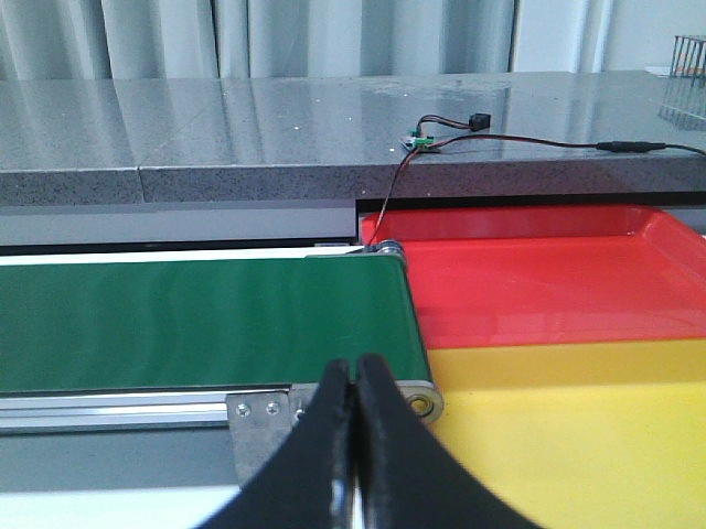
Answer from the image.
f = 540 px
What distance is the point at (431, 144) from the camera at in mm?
From the viewpoint of this photo, the point at (431, 144) is 576 mm away.
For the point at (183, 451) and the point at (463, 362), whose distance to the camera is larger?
Between the point at (463, 362) and the point at (183, 451), the one that lies farther from the camera is the point at (463, 362).
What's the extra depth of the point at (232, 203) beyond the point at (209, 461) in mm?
Subtracting the depth of the point at (209, 461) from that of the point at (232, 203) gives 266 mm.
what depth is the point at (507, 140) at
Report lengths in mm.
From the lens, the point at (507, 140) is about 611 mm away.
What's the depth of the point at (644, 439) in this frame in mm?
The distance between the lens and the point at (644, 439) is 336 mm.
